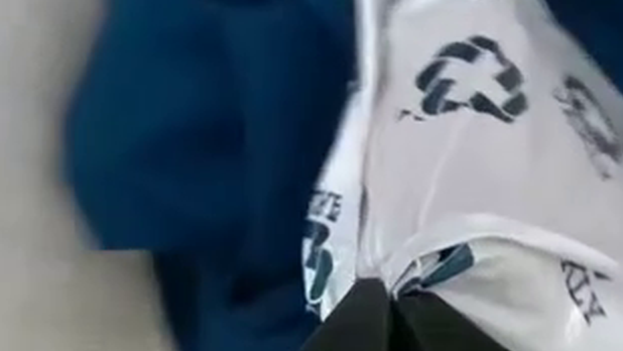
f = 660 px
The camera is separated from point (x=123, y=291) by 27.3 centimeters.
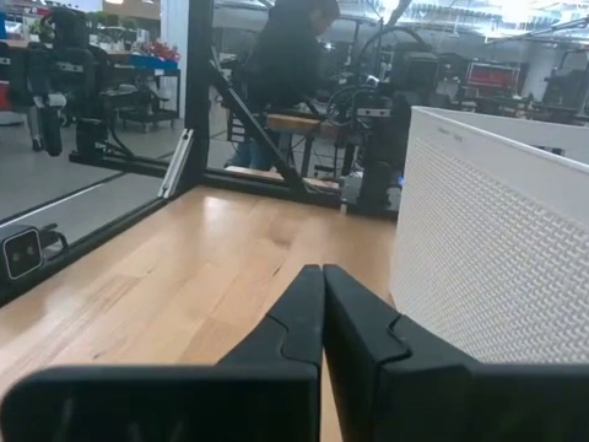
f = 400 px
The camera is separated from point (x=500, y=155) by 23.6 centimeters.
